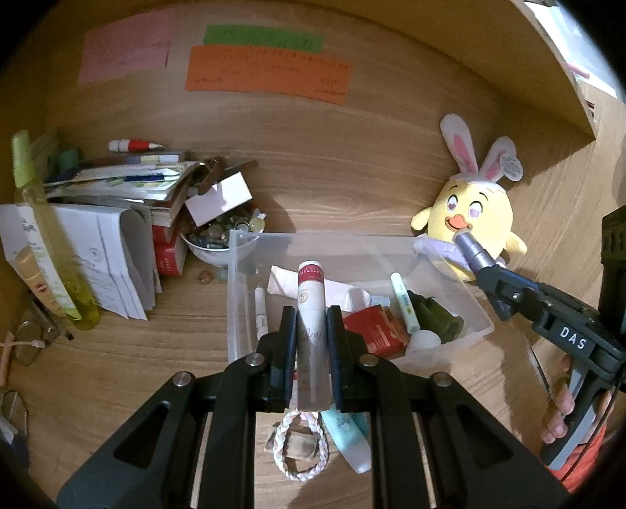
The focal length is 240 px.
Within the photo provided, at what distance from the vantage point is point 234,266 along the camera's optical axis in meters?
0.197

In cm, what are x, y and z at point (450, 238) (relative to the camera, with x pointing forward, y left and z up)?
(32.7, -21.1, 2.3)

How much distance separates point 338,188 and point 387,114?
138mm

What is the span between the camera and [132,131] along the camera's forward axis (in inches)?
8.57

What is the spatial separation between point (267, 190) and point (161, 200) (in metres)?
0.181

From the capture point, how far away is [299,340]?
0.376ft

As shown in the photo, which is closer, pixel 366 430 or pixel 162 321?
pixel 366 430

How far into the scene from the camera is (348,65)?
0.787 ft

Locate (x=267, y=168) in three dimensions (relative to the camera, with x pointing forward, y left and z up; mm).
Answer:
(311, 62, 115)

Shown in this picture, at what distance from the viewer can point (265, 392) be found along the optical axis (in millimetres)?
69

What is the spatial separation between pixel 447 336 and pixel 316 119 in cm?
30.8

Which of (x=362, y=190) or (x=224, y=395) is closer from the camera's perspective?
(x=224, y=395)

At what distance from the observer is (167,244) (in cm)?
23.1

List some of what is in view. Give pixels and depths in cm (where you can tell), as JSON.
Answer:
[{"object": "clear plastic bin", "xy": [234, 297]}, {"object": "white tube", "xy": [285, 283], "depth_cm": 27.1}, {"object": "teal tube", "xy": [348, 438], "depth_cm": 15.4}, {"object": "yellow-green bottle", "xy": [51, 250]}, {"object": "red cap", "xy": [310, 297], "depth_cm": 12.5}, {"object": "red box", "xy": [372, 329], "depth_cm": 23.3}]

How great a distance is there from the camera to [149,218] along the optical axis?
19.8 cm

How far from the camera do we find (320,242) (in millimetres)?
265

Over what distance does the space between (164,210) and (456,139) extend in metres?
0.422

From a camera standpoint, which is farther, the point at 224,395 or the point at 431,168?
the point at 431,168
